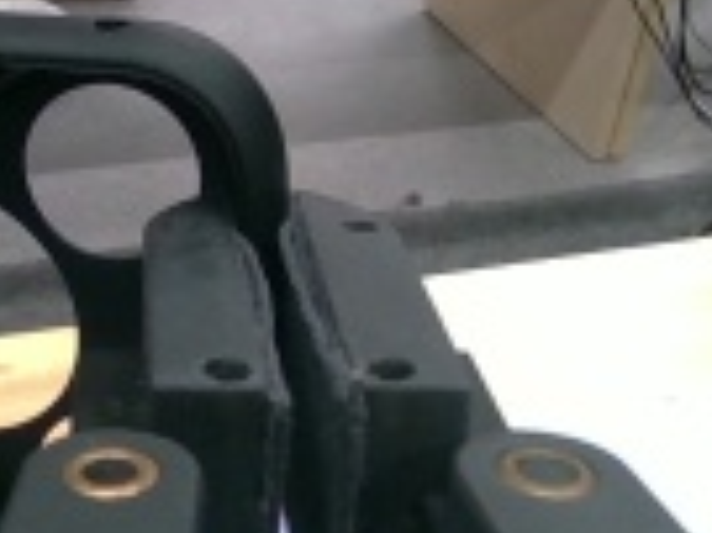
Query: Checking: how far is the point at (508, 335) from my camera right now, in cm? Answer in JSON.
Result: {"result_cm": 41.1}
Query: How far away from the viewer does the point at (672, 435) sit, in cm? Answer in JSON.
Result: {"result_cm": 35.2}
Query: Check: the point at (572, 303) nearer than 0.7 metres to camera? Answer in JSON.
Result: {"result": true}
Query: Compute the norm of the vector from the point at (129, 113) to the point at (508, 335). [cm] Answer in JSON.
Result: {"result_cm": 142.1}
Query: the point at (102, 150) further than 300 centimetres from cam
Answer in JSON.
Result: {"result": false}
